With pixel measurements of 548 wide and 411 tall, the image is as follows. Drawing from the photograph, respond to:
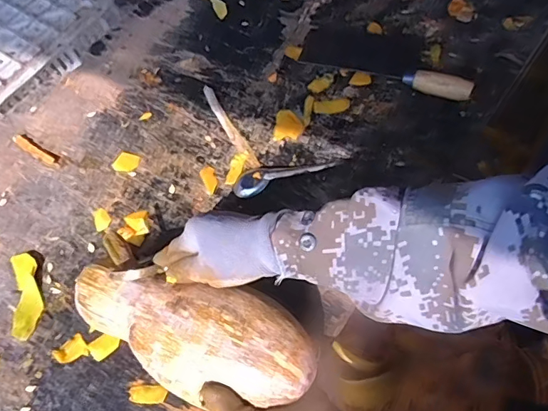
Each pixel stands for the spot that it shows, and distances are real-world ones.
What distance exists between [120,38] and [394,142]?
494 mm

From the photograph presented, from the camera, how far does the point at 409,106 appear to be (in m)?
0.65

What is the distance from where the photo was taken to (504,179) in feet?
1.14

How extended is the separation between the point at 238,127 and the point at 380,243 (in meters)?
0.36

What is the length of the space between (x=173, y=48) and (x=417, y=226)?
56.8cm

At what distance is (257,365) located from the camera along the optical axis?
1.295ft

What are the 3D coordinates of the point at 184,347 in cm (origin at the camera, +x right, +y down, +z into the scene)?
(-8.3, 13.2, 40.8)

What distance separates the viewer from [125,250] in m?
0.51

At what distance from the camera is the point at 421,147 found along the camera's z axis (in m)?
0.61

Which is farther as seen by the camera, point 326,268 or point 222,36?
point 222,36

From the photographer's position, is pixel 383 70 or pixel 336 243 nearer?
pixel 336 243

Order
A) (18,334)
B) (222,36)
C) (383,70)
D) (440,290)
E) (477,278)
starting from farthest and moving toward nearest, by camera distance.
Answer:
(222,36)
(383,70)
(18,334)
(440,290)
(477,278)

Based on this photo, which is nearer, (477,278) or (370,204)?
(477,278)

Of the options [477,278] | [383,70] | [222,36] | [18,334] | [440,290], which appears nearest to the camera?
[477,278]

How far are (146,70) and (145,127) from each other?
11.3 cm

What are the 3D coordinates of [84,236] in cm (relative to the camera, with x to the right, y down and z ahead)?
(-25.4, 4.2, 61.3)

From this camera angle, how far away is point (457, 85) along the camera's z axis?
2.043 ft

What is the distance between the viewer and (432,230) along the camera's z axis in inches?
13.44

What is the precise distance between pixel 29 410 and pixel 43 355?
62 mm

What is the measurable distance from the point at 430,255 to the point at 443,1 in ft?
1.91

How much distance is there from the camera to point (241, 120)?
0.67 metres

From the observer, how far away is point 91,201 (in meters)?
0.64

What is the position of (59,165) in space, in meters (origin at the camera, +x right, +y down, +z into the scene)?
(-0.311, -0.057, 0.672)
